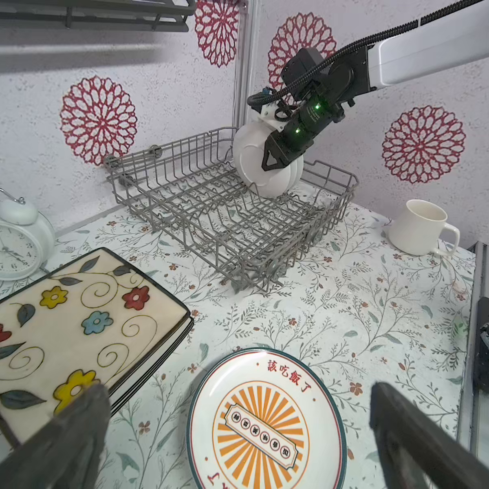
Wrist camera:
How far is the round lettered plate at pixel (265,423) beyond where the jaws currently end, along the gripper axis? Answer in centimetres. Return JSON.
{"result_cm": 14.0}
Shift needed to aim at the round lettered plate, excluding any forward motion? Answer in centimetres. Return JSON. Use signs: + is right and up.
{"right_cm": 2.9, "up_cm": -24.1}
